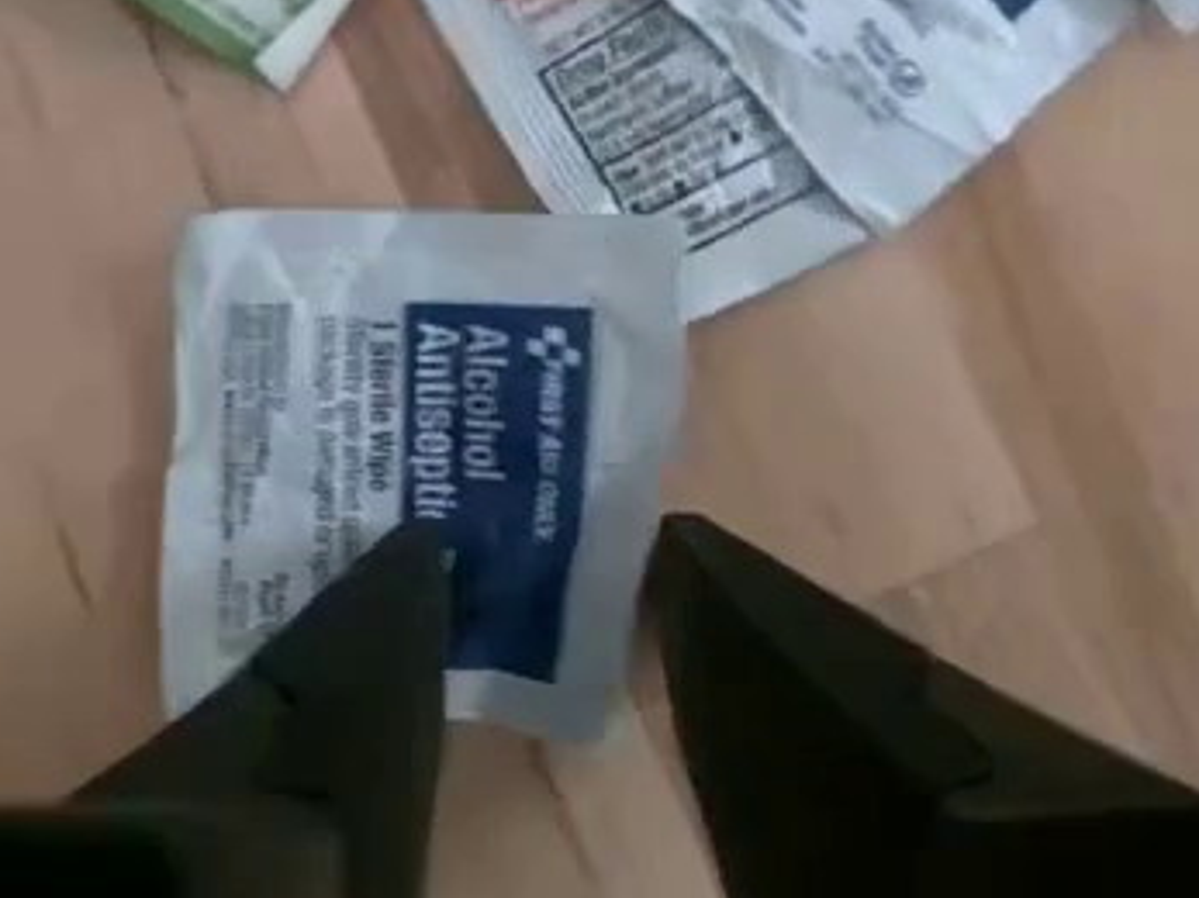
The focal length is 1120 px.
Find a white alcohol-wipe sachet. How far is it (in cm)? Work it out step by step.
Location: (426, 354)
Edges: (175, 455), (658, 480)
Size in pixels = √((658 - 175)² + (480 - 455)²) = 484 px
Actual size ≈ 4.8 cm
Distance from the camera = focal length · actual size / size in pixels = 1120 · 4.8 / 484 = 11.1 cm
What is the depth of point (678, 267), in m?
0.111
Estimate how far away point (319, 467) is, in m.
0.110
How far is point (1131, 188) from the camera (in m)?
0.111
